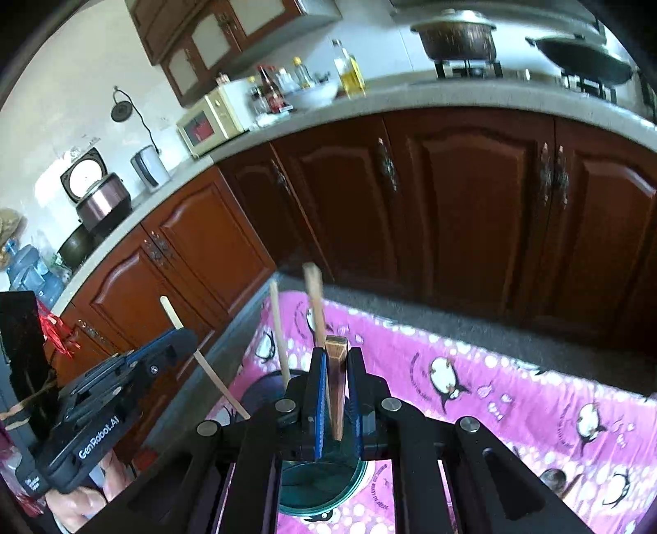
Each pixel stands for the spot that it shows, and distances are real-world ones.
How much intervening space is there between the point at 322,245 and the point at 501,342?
774mm

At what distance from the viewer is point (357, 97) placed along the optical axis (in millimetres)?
457

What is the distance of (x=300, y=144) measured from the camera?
0.66 meters

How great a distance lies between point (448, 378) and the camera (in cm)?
24.1

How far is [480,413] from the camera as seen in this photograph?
21.5cm

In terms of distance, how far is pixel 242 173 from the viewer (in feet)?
2.93

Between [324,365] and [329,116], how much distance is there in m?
0.63

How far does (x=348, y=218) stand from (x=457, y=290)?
0.43m

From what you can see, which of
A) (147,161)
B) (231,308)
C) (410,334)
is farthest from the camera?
(231,308)

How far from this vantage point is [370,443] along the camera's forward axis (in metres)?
0.07

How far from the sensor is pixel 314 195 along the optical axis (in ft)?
2.63

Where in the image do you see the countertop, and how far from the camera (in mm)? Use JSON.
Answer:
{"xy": [411, 101], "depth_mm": 401}

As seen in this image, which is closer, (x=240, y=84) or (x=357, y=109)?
(x=357, y=109)

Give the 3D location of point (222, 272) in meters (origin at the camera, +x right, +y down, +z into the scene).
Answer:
(-0.507, -0.091, 1.110)

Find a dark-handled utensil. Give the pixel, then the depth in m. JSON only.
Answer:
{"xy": [337, 382], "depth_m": 0.120}

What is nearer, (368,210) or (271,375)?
(271,375)

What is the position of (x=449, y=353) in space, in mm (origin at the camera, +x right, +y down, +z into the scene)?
(129, 67, 248)

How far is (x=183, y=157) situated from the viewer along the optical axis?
1.21m

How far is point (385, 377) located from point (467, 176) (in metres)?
0.49
